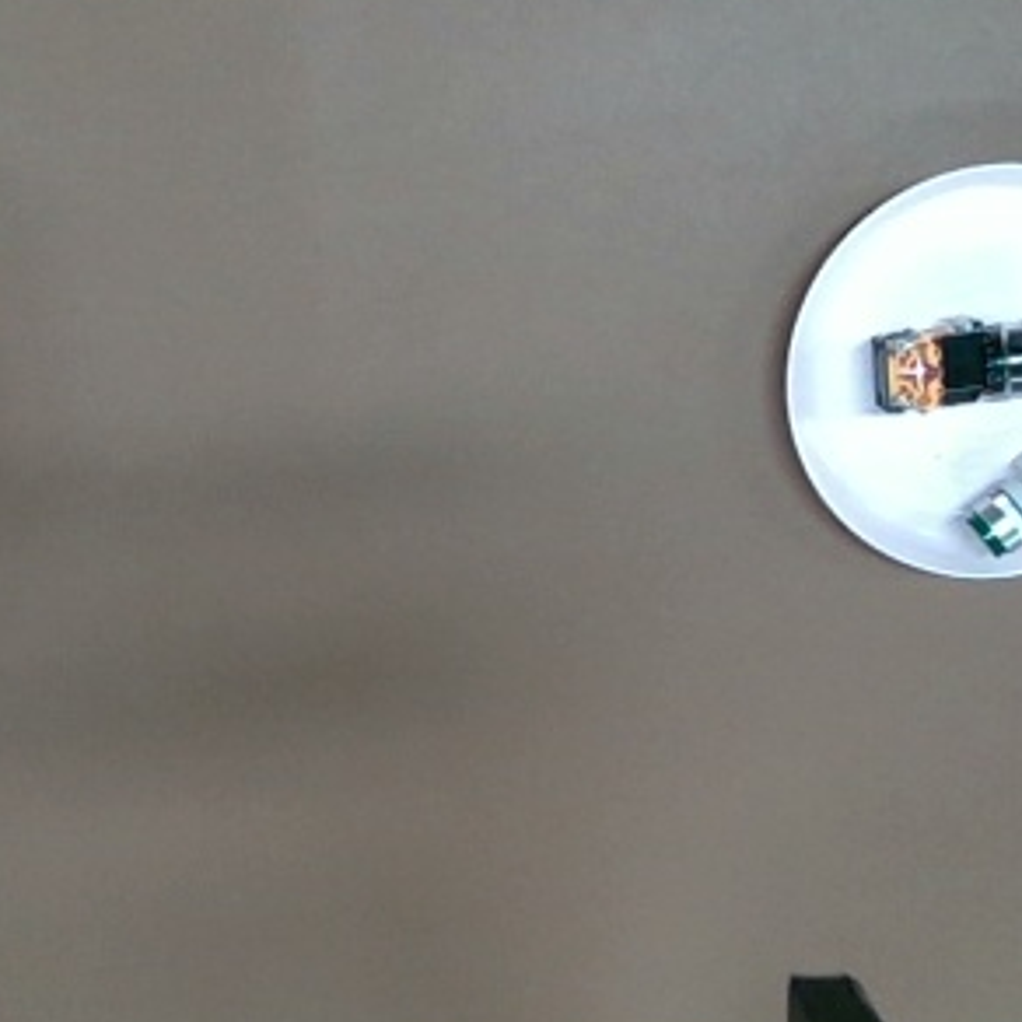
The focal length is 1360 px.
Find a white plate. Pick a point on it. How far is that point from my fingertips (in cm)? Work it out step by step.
Where the fingertips would meet: pixel (388, 1006), depth: about 16.4 cm
White plate: pixel (1002, 243), depth: about 59.9 cm
Forward = object depth - fingertip depth = 59.9 - 16.4 = 43.5 cm
Right of the fingertips: about 24.4 cm
Down from the fingertips: about -18.0 cm
Straight-line distance = sqrt(forward^2 + right^2 + down^2) = sqrt(43.5^2 + 24.4^2 + (-18.0)^2) = 53.0 cm
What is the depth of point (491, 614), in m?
0.652
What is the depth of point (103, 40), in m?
0.604
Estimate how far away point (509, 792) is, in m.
0.670
